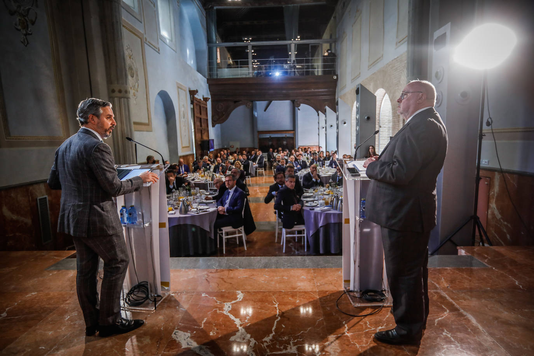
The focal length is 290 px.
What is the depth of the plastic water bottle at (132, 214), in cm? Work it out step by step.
Opposite edges: (132, 204), (132, 224)
Physical size ≈ 16.2 cm
Size in pixels = 224 − 204 = 20 px
Distance from the camera = focal length × physical size / size in pixels = 290 × 16.2 / 20 = 234.9 cm
